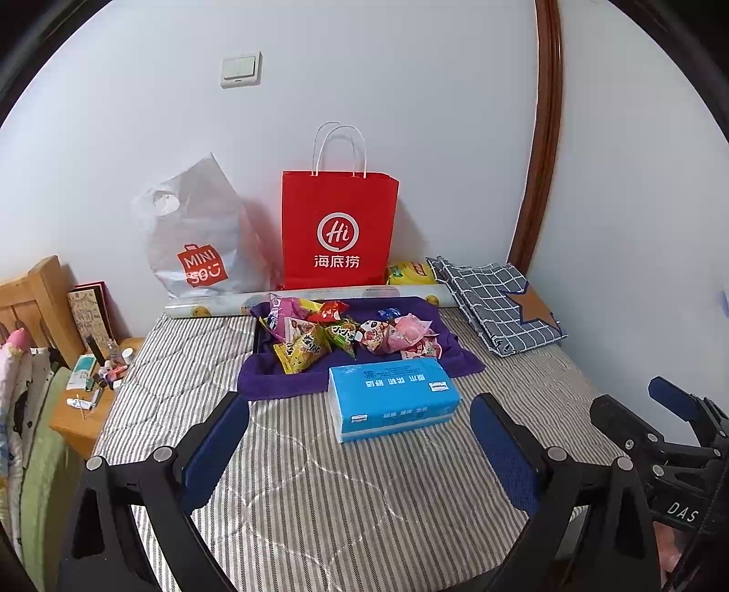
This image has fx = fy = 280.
[INFO] point <216, 517> depth value: 21 cm
[INFO] point <274, 165> camera depth: 53 cm
[INFO] depth order point <411, 159> vs point <265, 451> - farther: point <411, 159>
[INFO] distance point <214, 103> to point <411, 159>: 48 cm
[INFO] point <515, 317> compared to point <341, 348>, nearer: point <341, 348>
[INFO] point <214, 103> depth estimate: 41 cm
